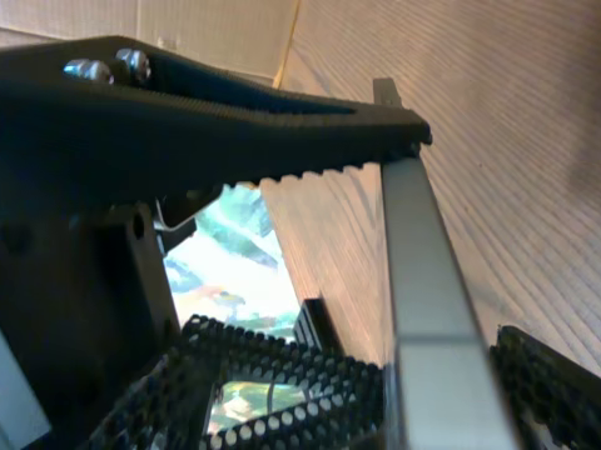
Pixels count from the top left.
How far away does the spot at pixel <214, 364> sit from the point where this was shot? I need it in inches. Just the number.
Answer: 4.9
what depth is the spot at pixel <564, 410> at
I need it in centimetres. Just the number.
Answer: 7.4
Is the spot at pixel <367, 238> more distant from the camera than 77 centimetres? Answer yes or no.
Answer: no
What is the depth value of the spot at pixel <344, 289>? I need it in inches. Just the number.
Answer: 16.6
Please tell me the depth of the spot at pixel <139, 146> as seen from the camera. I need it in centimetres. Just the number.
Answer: 6.2
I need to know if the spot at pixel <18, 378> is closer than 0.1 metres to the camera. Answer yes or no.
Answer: yes
